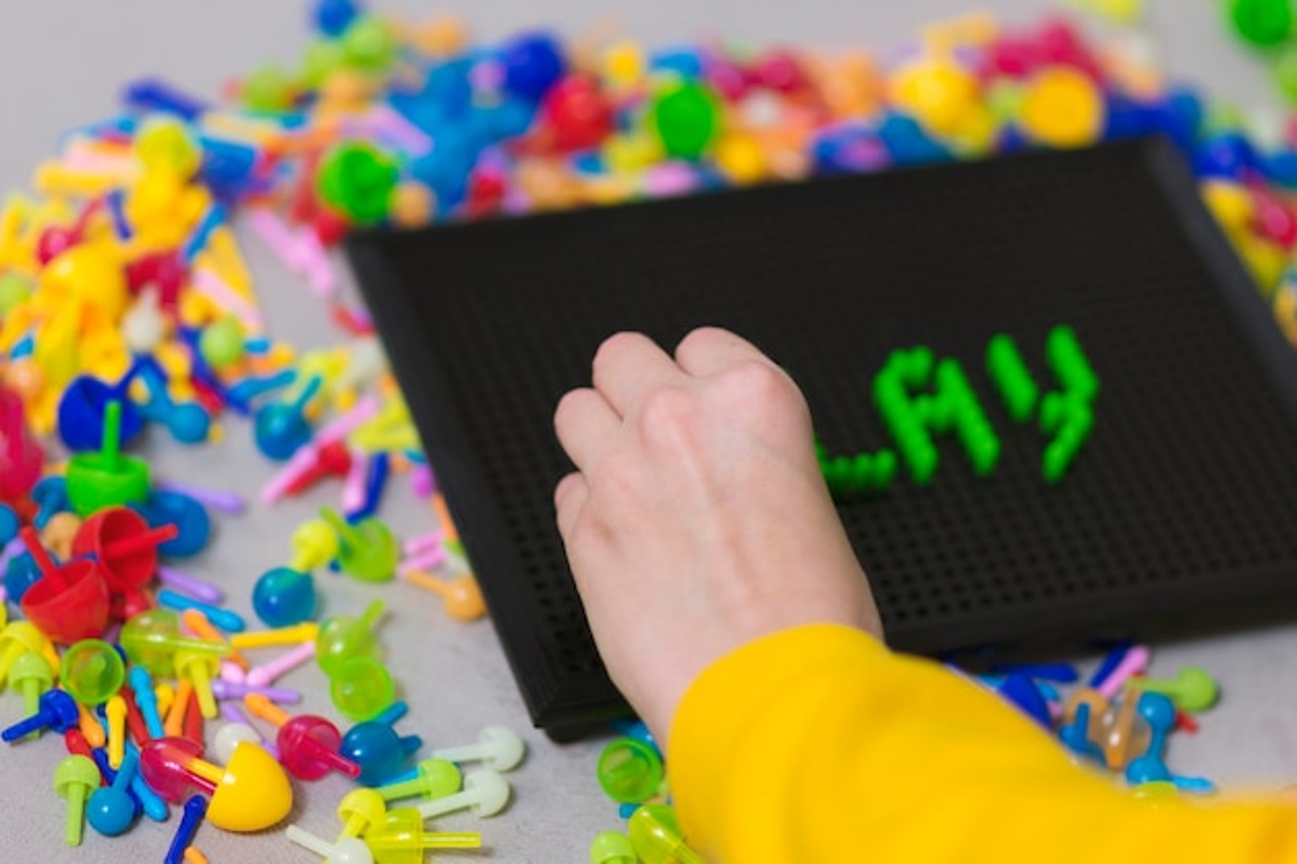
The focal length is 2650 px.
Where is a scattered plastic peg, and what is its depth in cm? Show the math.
Position in the image: (224, 786)
Edges: (139, 757), (291, 804)
Size in the image = √((291 − 139)² + (804 − 757)²) = 159 px
True size ≈ 2.8 cm
Depth = focal length × true size ÷ size in the image = 2650 × 2.8 ÷ 159 = 46.7 cm
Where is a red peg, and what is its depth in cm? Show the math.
Position in the image: (65, 595)
Edges: (23, 529), (92, 637)
Size in the image = √((92 − 23)² + (637 − 529)²) = 128 px
True size ≈ 2.3 cm
Depth = focal length × true size ÷ size in the image = 2650 × 2.3 ÷ 128 = 47.6 cm
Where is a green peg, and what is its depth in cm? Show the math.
Position in the image: (106, 471)
Edges: (85, 516), (121, 405)
Size in the image = √((121 − 85)² + (516 − 405)²) = 117 px
True size ≈ 2.3 cm
Depth = focal length × true size ÷ size in the image = 2650 × 2.3 ÷ 117 = 52.1 cm
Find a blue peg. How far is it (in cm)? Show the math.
Position in the image: (114, 800)
Edges: (102, 833), (133, 751)
Size in the image = √((133 − 102)² + (833 − 751)²) = 88 px
True size ≈ 1.5 cm
Depth = focal length × true size ÷ size in the image = 2650 × 1.5 ÷ 88 = 45.2 cm
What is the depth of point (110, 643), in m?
0.490
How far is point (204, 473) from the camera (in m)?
0.533
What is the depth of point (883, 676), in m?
0.377
